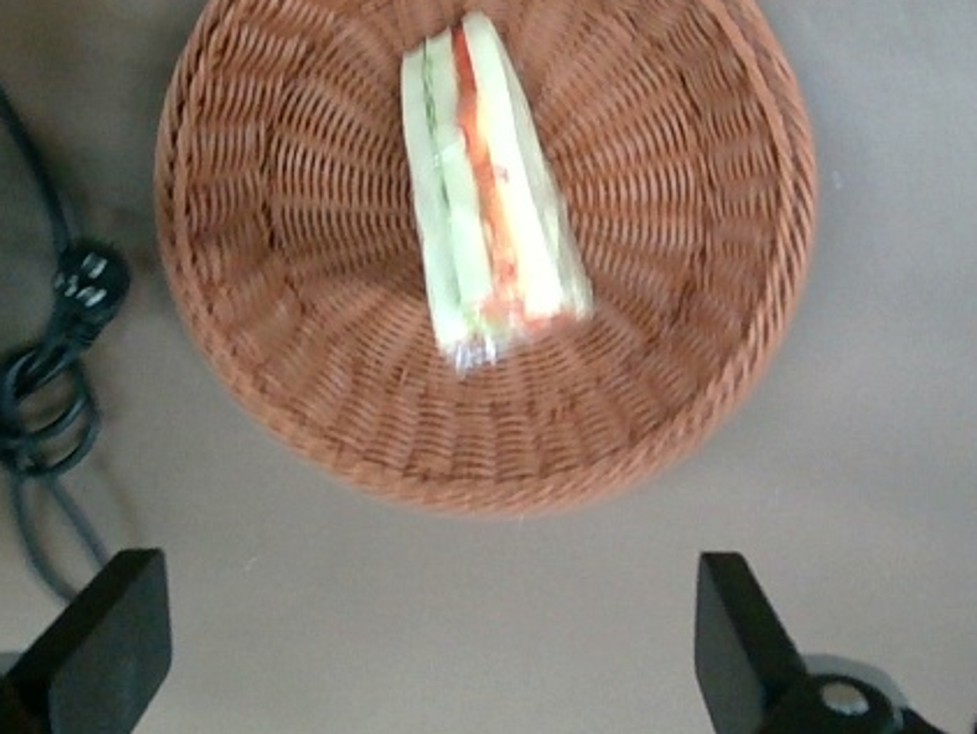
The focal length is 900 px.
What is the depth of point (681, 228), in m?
0.437
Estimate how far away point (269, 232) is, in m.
0.453
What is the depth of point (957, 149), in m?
0.433
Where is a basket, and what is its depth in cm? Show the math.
Pixel: (663, 91)
Edges: (156, 191), (813, 191)
Size in pixels = 813 - 156 = 657 px
Real size ~ 29.0 cm
Depth = focal length * real size / size in pixels = 900 * 29.0 / 657 = 39.7 cm
